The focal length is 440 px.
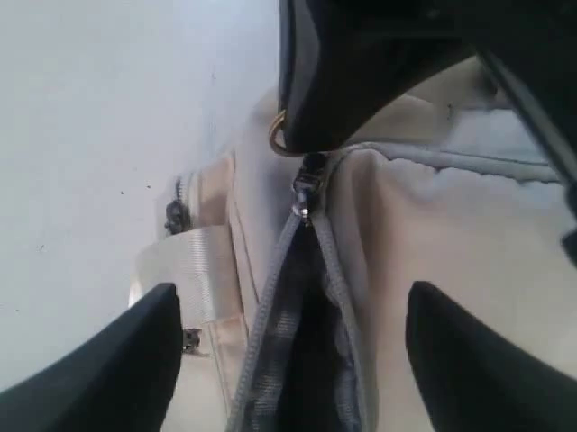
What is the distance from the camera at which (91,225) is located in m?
0.365

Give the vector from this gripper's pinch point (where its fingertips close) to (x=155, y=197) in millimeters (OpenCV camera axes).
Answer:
(-109, -31, 243)

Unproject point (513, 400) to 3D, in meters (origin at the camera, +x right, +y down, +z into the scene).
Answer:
(0.035, 0.032, 0.070)

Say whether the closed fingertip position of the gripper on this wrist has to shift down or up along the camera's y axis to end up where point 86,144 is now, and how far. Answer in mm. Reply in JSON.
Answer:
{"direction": "up", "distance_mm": 77}

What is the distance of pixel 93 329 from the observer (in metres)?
0.335

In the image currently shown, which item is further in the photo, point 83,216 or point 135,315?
point 83,216

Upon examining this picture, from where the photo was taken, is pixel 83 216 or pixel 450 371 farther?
pixel 83 216

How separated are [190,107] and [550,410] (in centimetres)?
36.0

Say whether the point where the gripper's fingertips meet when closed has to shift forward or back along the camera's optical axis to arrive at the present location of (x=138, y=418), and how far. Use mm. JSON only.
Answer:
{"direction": "back", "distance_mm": 26}

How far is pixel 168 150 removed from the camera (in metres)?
0.375

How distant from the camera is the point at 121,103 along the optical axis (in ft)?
1.306

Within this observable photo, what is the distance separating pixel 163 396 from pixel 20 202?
343 millimetres

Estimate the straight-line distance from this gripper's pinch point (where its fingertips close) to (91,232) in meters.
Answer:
0.291

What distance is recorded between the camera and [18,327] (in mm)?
351

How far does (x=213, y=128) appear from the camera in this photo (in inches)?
14.74

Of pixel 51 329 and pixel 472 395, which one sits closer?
pixel 472 395

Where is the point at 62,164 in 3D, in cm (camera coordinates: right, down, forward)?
(-19.4, -2.8, 38.8)

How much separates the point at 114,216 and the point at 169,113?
0.325 ft

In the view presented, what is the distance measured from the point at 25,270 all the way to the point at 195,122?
0.182 meters

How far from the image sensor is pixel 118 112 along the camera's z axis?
39.6cm

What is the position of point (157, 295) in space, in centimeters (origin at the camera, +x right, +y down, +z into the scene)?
(-3.1, 2.4, 10.6)

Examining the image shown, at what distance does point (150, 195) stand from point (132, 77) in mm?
118

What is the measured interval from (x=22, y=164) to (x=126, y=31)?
0.154 meters

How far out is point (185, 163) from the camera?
0.367 m

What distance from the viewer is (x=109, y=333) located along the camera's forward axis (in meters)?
0.090
